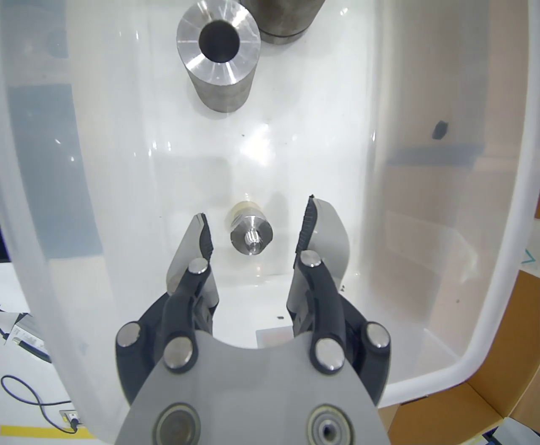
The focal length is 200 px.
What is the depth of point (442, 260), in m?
0.111
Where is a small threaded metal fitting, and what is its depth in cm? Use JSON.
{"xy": [249, 231], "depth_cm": 11.6}
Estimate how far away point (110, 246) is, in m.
0.151
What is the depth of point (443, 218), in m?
0.109
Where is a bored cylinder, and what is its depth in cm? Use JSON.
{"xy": [219, 54], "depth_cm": 9.3}
